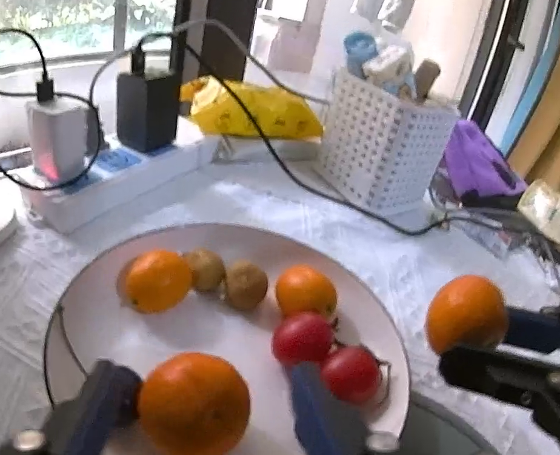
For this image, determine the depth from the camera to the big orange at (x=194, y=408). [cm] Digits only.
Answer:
11.1
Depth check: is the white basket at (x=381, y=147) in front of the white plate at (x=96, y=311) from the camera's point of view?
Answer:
No.
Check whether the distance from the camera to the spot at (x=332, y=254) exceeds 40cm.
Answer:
No.
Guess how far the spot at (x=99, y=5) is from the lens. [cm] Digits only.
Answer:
36.1
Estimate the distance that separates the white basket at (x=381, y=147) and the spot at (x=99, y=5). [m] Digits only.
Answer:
0.363
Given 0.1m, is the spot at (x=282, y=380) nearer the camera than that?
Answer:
No.
